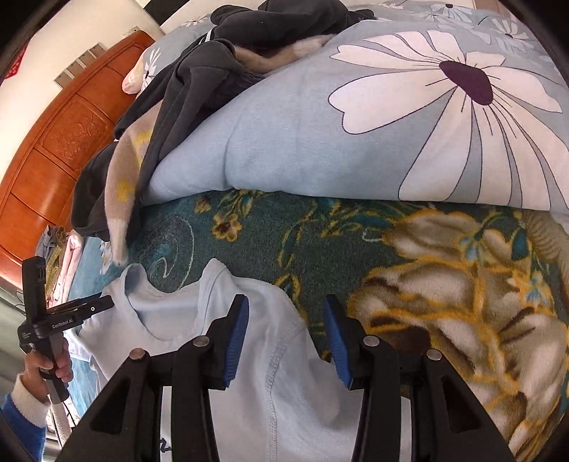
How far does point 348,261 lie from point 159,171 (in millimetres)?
218

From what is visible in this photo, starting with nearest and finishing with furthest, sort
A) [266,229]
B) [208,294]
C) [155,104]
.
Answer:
[208,294]
[266,229]
[155,104]

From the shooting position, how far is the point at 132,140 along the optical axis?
0.680ft

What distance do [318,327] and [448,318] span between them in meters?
0.078

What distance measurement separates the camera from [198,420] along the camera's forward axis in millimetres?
41

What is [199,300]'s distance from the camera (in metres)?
0.158

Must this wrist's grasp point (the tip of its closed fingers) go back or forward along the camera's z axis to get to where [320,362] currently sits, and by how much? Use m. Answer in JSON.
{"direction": "back", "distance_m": 0.019}

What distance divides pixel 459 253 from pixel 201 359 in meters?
0.143

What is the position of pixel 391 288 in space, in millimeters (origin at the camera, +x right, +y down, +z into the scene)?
(61, 25, 113)

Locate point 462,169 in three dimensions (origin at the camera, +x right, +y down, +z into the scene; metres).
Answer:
(0.099, -0.042, 0.085)

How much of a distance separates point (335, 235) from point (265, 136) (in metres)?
0.083

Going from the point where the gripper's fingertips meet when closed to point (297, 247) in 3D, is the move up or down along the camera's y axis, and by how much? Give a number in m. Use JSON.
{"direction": "up", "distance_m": 0.034}

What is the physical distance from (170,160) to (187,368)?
20.7cm

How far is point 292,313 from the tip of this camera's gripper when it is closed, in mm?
7

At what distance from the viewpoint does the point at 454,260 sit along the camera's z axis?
100mm

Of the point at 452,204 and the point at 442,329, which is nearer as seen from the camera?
the point at 442,329

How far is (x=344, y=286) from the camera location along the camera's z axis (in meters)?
0.126

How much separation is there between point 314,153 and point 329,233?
0.054 m

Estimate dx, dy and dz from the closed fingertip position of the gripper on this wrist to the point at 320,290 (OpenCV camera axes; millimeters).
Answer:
(22, -8, 3)

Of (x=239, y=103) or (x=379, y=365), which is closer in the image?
(x=379, y=365)

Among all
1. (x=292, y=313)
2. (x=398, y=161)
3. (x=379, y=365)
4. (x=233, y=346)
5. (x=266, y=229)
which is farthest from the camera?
(x=266, y=229)

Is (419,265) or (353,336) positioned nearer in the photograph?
(353,336)

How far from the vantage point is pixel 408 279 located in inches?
4.32

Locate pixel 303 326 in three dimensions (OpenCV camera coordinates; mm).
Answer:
(12, 49, 125)

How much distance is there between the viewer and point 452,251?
102mm

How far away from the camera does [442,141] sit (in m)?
0.084

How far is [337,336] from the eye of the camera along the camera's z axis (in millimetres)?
87
